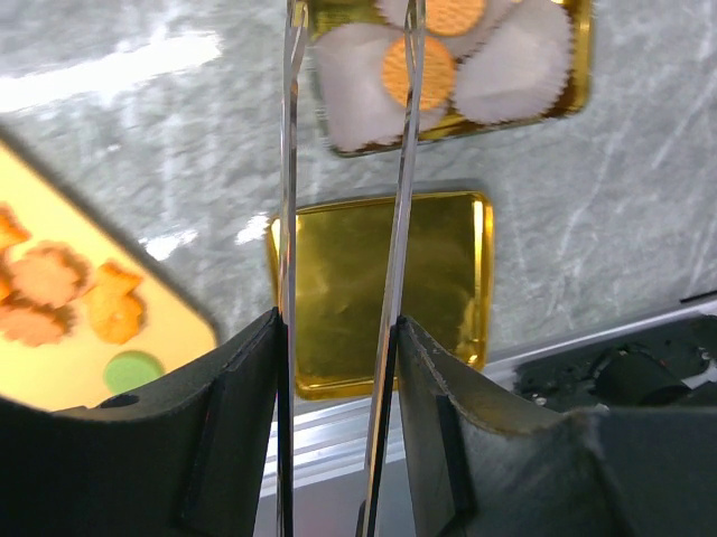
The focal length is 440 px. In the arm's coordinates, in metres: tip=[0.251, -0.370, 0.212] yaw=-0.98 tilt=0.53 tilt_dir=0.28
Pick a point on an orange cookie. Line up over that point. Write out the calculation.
Orange cookie: pixel (449, 17)
Where the gripper would land: (305, 199)
Gap right in the picture: about 0.094 m
Gap up in the picture: about 0.121 m
Picture right, in the arm's axes = (cos(yaw), sin(yaw)) = (cos(-0.98), sin(-0.98)) = (0.557, -0.830)
Picture up, in the arm's axes = (-sin(yaw), cos(yaw)) = (0.830, 0.557)
Move = gap right * picture right + gap up * picture up = 0.094 * (0.557, -0.830) + 0.121 * (0.830, 0.557) = (0.153, -0.011) m
New position = tip + move = (0.251, -0.370) + (0.153, -0.011) = (0.404, -0.381) m
Length of the move = sqrt(0.153^2 + (-0.011)^2) = 0.153 m
Already lined up (within 0.02 m)? 0.153 >= 0.02, so no
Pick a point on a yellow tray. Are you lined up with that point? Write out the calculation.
Yellow tray: pixel (53, 375)
Where the gripper would land: (305, 199)
Gap right in the picture: about -0.211 m
Gap up in the picture: about -0.143 m
Picture right, in the arm's axes = (cos(yaw), sin(yaw)) = (cos(-0.98), sin(-0.98)) = (0.557, -0.830)
Picture up, in the arm's axes = (-sin(yaw), cos(yaw)) = (0.830, 0.557)
Move = gap right * picture right + gap up * picture up = -0.211 * (0.557, -0.830) + (-0.143) * (0.830, 0.557) = (-0.236, 0.095) m
New position = tip + move = (0.251, -0.370) + (-0.236, 0.095) = (0.015, -0.275) m
Length of the move = sqrt((-0.236)^2 + 0.095^2) = 0.254 m
Lined up (within 0.02 m)? 0.254 >= 0.02, so no
